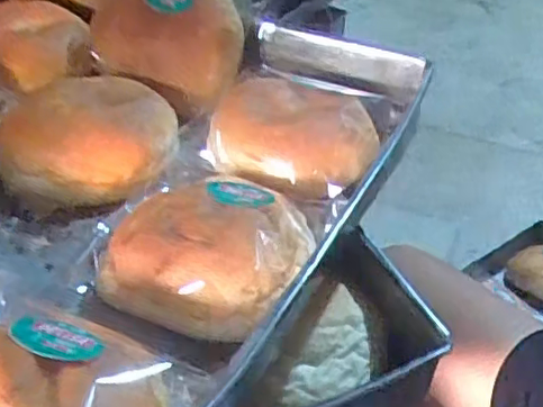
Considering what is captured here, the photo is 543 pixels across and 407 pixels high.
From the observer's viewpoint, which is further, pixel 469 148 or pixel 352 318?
pixel 469 148

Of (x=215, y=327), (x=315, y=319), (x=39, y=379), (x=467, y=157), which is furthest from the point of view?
(x=467, y=157)

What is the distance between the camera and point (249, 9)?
49.0cm

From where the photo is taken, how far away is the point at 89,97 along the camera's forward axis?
453 millimetres

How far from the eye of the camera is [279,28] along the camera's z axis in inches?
19.30

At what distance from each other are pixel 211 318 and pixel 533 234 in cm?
89.8

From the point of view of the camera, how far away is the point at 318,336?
1.276 feet

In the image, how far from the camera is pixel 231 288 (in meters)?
0.343

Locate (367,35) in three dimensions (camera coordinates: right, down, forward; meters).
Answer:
(0.238, -0.418, 1.713)

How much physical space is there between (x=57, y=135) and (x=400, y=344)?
243mm

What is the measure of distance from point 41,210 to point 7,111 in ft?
0.262

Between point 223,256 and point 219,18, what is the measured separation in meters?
0.201

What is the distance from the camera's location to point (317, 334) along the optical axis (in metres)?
0.389

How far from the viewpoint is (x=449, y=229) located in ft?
3.908

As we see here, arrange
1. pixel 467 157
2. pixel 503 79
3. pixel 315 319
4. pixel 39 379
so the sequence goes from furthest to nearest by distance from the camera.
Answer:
1. pixel 503 79
2. pixel 467 157
3. pixel 315 319
4. pixel 39 379

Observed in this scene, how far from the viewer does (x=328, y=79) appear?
470 millimetres

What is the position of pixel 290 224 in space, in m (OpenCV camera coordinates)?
(0.011, 0.011, 0.380)

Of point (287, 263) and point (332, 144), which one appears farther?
point (332, 144)

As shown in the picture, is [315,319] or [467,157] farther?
[467,157]

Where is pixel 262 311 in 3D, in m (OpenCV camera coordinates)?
(-0.004, 0.054, 0.348)

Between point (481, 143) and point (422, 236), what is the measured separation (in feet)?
1.012

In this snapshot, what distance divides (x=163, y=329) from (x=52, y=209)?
12.2 cm

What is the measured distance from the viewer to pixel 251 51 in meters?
0.487
